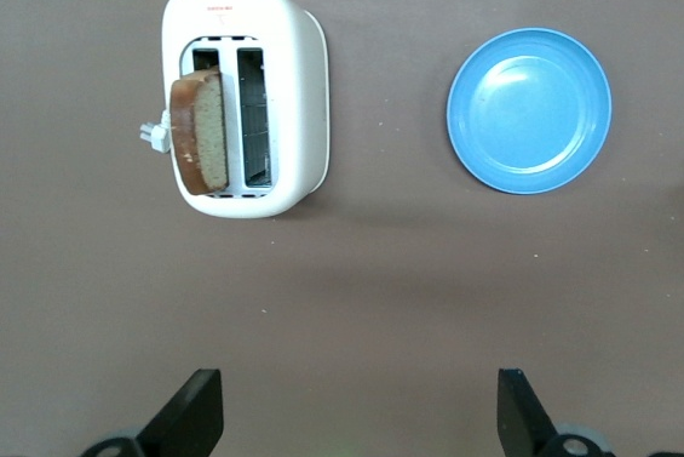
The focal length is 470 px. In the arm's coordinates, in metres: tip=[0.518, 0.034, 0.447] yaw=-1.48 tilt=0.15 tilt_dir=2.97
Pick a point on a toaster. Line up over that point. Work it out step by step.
Toaster: at (291, 87)
Spot straight below the gripper: (396, 168)
Error right in the image ≈ -0.092 m
Error up in the image ≈ 0.102 m
Image right, in the arm's axes = (cos(yaw), sin(yaw)) = (cos(-1.48), sin(-1.48)) = (0.091, -0.996)
Image up, in the arm's axes = (-sin(yaw), cos(yaw)) = (0.996, 0.091)
Move = error right × image right + error up × image up = -0.092 × (0.091, -0.996) + 0.102 × (0.996, 0.091) = (0.093, 0.101) m
New position = tip + move = (0.518, 0.034) + (0.093, 0.101) = (0.611, 0.135) m
Length of the move = √(0.093² + 0.101²) = 0.137 m
Lined up to begin with (within 0.02 m)? 0.137 ≥ 0.02, so no
